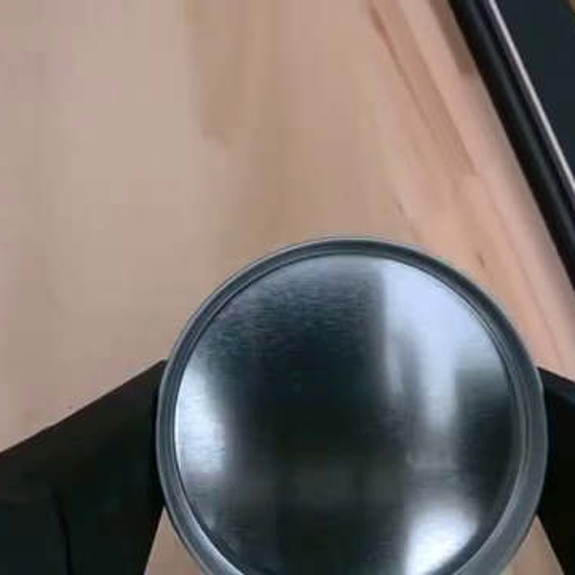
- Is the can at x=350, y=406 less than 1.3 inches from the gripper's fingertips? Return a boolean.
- True
